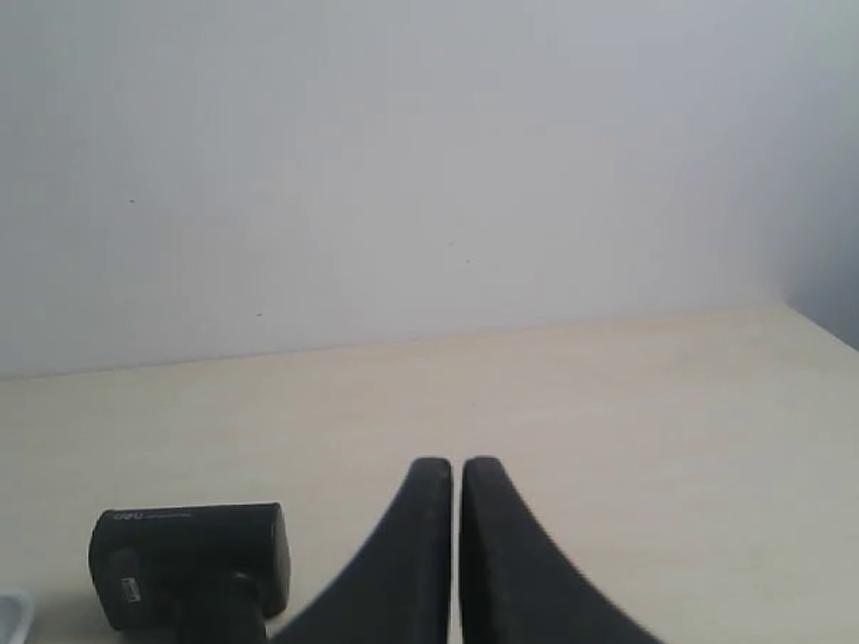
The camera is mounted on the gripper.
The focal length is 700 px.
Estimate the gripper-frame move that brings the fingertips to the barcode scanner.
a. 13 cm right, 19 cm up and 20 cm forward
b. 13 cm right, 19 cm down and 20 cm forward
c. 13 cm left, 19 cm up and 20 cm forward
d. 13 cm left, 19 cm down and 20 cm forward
d
